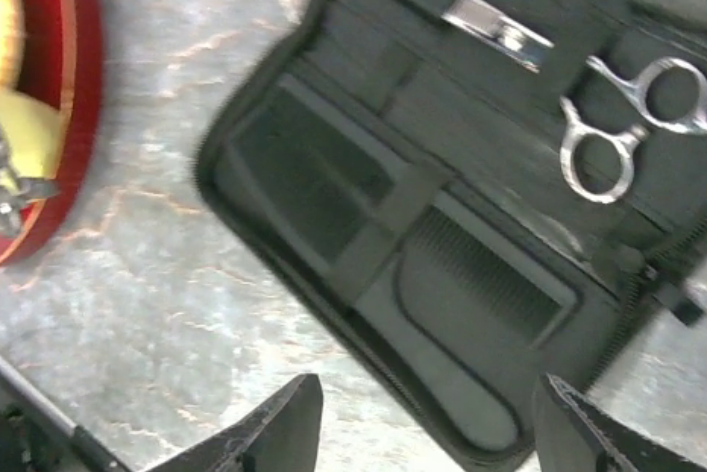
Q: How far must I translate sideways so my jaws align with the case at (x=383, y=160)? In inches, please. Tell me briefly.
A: Just about 0.8 inches left.
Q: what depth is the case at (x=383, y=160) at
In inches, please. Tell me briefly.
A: About 10.5 inches from the camera.
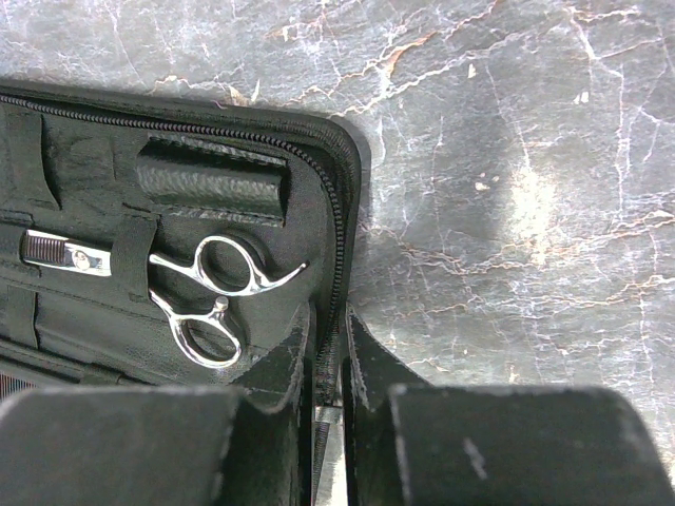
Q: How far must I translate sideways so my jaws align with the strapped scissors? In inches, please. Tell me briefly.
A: Just about 4.8 inches left.
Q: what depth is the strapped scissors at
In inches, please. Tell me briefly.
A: About 6.9 inches from the camera.
